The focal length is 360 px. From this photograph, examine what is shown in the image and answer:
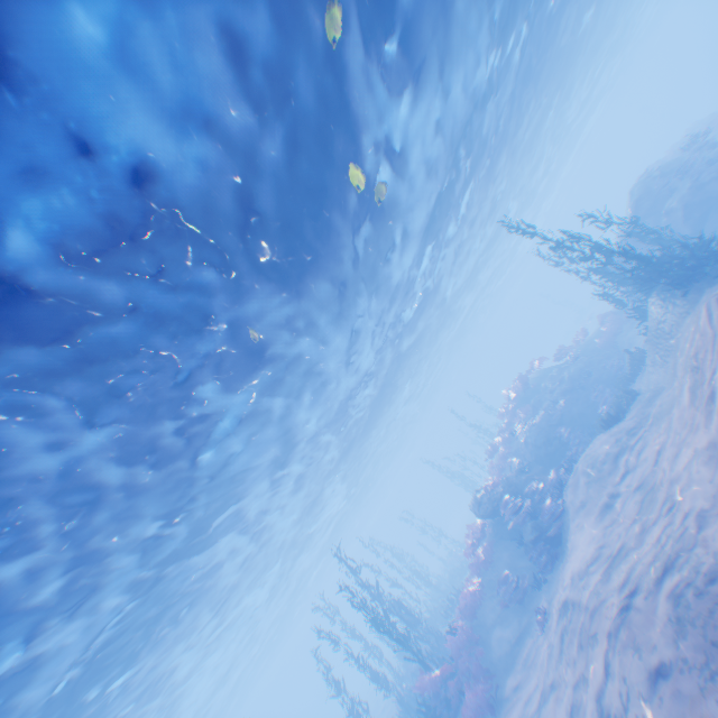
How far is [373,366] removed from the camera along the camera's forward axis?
2412 cm

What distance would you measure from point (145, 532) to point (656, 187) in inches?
1207

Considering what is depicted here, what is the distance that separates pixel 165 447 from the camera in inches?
432

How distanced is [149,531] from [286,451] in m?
7.54

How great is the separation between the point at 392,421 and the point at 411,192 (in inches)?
1105

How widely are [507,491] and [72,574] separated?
56.4ft

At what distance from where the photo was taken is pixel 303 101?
8.78 meters

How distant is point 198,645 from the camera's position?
23.3 m

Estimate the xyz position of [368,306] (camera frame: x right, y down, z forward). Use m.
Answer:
(0.49, -2.68, 18.44)

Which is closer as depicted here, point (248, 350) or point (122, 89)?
point (122, 89)

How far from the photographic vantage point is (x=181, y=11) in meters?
5.91

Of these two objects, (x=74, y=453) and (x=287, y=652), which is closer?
(x=74, y=453)

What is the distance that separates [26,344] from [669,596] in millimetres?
12188

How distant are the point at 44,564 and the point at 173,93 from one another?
11.6 m

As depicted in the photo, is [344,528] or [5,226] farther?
[344,528]

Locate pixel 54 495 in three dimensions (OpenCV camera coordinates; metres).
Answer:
(-7.27, 3.25, 8.57)

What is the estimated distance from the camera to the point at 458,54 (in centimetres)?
1346

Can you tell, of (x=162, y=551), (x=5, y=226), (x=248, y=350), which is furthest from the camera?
(x=162, y=551)

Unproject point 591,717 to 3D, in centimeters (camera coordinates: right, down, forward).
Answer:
(470, 723, 725)

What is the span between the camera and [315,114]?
9312 mm

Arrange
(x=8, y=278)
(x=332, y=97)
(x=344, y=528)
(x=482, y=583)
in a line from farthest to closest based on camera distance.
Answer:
(x=344, y=528), (x=482, y=583), (x=332, y=97), (x=8, y=278)

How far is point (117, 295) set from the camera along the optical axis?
291 inches

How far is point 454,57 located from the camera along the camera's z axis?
13.4 m
